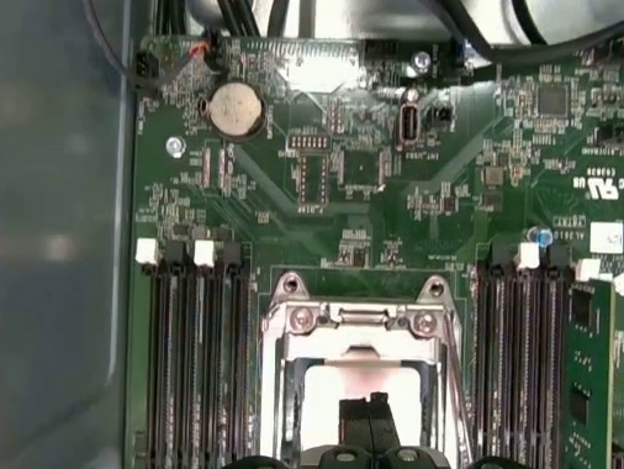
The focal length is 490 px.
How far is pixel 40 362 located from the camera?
0.143 meters

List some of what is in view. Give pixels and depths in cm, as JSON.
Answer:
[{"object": "cpu cover", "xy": [359, 316], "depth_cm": 18.3}, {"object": "green circuit board", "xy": [439, 196], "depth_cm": 18.7}]

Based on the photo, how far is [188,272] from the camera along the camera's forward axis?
0.185 metres

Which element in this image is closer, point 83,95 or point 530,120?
point 83,95

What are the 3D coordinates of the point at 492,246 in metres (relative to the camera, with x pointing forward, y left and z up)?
(0.169, -0.064, -0.004)

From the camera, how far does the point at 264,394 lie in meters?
0.189

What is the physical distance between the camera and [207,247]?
6.81 inches

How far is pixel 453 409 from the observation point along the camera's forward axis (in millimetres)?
185

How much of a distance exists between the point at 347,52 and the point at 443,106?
43 millimetres

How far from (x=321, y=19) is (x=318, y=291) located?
114 millimetres

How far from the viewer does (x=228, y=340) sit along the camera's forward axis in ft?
0.621

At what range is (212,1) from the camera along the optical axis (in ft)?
0.675

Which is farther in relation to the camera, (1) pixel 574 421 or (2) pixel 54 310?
(1) pixel 574 421

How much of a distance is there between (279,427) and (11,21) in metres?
0.155

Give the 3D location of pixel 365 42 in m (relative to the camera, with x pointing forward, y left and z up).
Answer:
(0.186, -0.021, 0.074)

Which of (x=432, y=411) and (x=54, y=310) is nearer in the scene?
(x=54, y=310)

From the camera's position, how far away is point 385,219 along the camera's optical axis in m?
0.188

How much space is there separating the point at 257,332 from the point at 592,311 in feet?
0.395
